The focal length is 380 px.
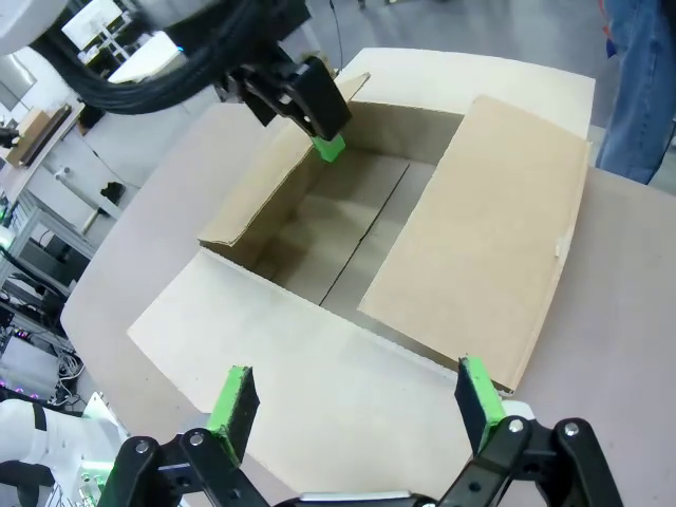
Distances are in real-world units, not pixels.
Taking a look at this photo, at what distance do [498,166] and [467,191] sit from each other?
0.039 m

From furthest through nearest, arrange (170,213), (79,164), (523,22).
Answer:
(79,164) > (523,22) > (170,213)

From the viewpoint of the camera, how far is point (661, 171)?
1098 millimetres

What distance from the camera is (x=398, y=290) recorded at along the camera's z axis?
0.872 ft

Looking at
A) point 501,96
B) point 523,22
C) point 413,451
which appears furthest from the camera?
point 523,22

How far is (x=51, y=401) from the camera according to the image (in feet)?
5.451

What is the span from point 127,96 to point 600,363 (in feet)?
1.407

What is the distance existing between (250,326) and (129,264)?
0.425m

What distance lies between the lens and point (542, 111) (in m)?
0.340

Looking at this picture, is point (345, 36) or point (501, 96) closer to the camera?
point (501, 96)

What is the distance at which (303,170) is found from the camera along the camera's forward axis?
51.1cm

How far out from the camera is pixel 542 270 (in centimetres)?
25.5

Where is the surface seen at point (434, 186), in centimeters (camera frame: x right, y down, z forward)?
(7.6, -6.1, 29.5)

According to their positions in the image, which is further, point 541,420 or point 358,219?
point 358,219

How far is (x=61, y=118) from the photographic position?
4.586ft

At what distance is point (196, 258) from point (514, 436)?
0.385 metres

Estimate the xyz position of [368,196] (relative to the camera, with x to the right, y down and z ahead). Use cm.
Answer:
(3.8, -8.4, 48.7)

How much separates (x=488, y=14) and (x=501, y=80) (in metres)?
2.245

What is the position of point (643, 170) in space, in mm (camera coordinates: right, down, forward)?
(886, -266, 836)

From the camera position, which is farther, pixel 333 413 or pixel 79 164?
pixel 79 164

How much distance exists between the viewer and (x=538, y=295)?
249 mm

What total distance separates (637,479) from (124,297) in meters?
0.745

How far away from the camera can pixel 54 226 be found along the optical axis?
4.854 ft
